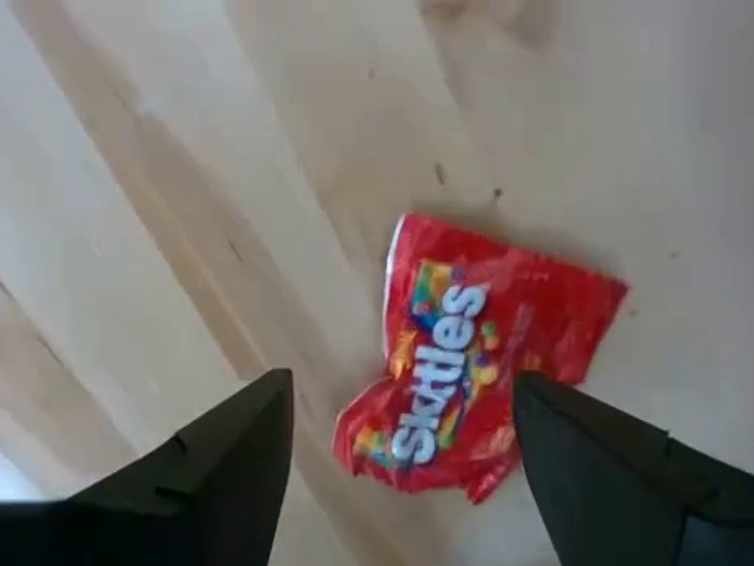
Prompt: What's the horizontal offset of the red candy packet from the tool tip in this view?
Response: 23 mm to the right

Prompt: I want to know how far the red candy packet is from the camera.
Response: approx. 150 mm

